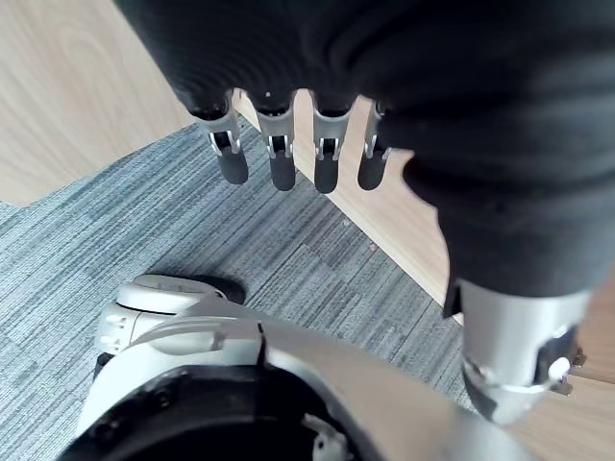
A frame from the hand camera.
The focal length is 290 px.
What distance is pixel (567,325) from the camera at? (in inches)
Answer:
roughly 2.2 in
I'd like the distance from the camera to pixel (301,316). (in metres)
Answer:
roughly 0.601 m
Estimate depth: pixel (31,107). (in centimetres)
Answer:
roughly 33.3 cm
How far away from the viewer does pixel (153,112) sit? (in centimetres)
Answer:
roughly 46.9 cm
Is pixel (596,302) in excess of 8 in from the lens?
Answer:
yes
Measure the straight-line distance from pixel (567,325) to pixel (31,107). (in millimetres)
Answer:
roughly 497 mm
